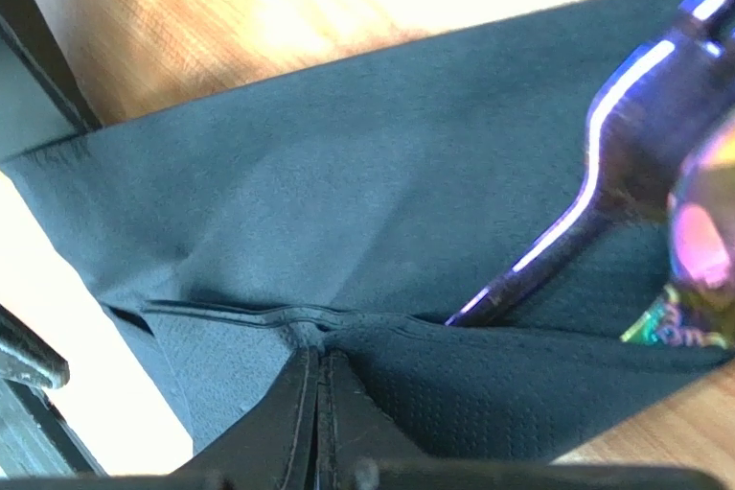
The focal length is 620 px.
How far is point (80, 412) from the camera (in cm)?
29.7
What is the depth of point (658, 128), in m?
0.081
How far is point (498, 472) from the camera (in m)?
0.034
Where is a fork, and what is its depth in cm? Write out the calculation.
Position in the image: (669, 94)
Edge pixels: (598, 94), (682, 159)
Span in pixels = √((682 − 598)² + (159 − 94)²) = 106 px
Real span ≈ 1.4 cm
Distance from the camera = focal length × real span ÷ span in pixels = 620 × 1.4 ÷ 106 = 8.2 cm
